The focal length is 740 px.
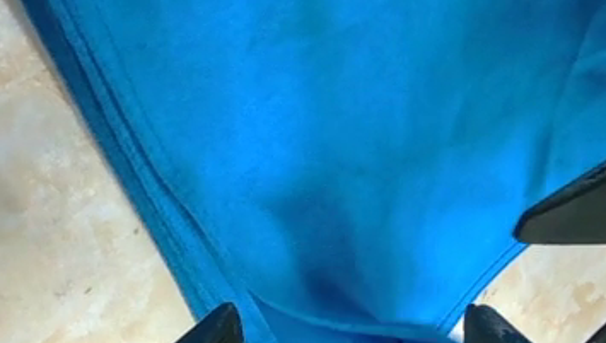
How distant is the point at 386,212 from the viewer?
0.253 metres

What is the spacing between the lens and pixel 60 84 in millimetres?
165

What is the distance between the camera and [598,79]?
1.045 ft

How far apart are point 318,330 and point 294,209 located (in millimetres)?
47

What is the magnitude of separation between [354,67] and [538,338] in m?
0.223

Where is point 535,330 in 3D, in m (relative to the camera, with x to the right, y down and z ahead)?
(0.121, 0.083, 0.372)

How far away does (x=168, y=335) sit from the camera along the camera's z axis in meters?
0.205

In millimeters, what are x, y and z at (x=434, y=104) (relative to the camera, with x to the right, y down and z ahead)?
(46, -23, 254)

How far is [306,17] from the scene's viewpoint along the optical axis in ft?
0.676

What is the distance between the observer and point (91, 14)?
0.161 metres

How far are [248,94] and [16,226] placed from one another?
0.221ft

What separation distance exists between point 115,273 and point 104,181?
0.98 inches

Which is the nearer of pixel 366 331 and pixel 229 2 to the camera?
pixel 229 2

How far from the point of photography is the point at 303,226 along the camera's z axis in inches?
8.93

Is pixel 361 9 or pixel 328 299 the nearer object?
pixel 361 9

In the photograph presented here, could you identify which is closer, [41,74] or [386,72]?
[41,74]

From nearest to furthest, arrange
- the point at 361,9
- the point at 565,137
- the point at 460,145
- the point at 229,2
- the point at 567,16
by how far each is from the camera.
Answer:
the point at 229,2
the point at 361,9
the point at 460,145
the point at 567,16
the point at 565,137

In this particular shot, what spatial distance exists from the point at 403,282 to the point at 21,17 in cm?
16.4

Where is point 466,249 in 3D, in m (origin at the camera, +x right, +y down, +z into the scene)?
(0.066, 0.032, 0.290)

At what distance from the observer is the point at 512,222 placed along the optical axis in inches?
12.29

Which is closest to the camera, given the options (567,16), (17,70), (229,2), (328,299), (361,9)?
(17,70)

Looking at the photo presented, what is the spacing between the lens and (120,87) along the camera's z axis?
0.554 ft

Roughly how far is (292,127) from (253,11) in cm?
3.6
